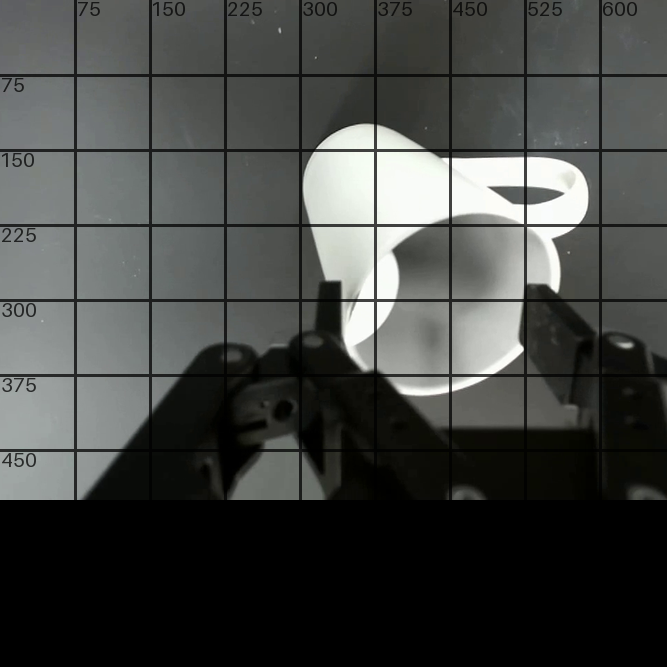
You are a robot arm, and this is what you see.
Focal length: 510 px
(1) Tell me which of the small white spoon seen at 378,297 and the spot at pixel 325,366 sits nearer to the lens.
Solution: The spot at pixel 325,366
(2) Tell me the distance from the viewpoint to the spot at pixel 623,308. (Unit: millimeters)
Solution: 407 mm
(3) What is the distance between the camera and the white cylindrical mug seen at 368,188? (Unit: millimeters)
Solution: 203 mm
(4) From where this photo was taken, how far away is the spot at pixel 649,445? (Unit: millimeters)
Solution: 80 mm
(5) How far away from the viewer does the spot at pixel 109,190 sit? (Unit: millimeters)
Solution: 267 mm
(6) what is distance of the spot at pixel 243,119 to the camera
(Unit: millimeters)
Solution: 265 mm
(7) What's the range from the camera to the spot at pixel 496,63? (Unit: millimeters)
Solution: 283 mm
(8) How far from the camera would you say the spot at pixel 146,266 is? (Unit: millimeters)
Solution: 292 mm
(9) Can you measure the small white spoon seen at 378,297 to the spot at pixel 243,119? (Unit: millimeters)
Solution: 132 mm
